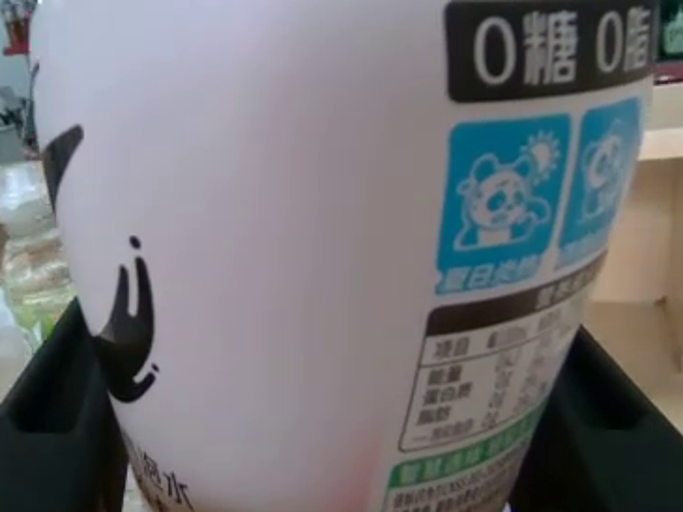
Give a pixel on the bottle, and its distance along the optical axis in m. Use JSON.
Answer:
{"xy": [302, 236], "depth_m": 0.056}

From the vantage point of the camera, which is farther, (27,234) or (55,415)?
(27,234)

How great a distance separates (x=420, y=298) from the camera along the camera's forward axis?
0.198ft

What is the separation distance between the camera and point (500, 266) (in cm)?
6.2

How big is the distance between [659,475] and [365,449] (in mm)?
37

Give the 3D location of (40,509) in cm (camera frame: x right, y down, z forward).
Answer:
(-3.4, 2.9, 6.6)

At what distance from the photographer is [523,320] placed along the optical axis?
67mm

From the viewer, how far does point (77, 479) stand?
71mm

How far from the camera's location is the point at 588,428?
0.09 m

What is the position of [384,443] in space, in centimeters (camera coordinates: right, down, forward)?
(0.5, 2.1, 6.9)

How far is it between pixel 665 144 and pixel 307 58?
41.4 cm

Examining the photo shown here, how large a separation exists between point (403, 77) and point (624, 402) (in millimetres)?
63

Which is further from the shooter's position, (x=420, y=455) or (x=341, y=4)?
(x=420, y=455)

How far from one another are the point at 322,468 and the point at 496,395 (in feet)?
0.07

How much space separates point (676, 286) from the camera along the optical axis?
486 millimetres

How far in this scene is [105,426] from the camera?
0.268ft

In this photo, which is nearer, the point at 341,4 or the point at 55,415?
the point at 341,4

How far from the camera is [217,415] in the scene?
6.7cm
